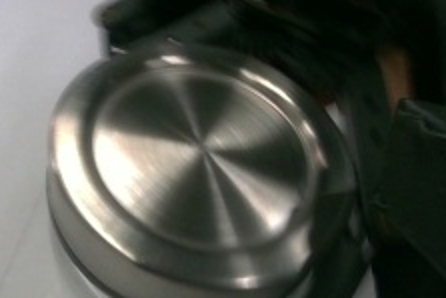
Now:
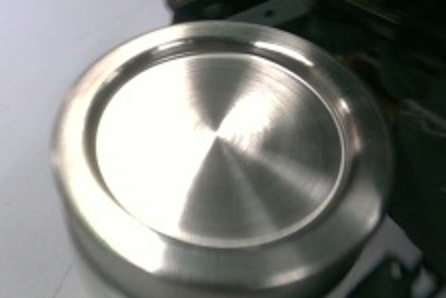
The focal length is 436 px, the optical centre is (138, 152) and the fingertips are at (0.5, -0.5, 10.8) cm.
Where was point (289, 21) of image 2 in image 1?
[219, 30]
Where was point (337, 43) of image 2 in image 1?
[259, 45]
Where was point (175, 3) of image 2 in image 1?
[108, 21]
